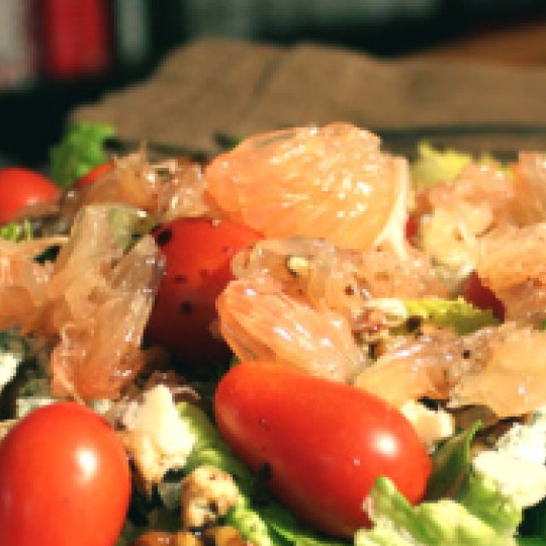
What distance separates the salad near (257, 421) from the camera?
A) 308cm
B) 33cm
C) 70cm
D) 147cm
B
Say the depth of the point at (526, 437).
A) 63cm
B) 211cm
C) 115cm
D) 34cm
D
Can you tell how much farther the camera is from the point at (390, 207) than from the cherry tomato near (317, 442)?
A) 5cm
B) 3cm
A
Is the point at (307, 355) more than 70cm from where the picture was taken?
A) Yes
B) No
B
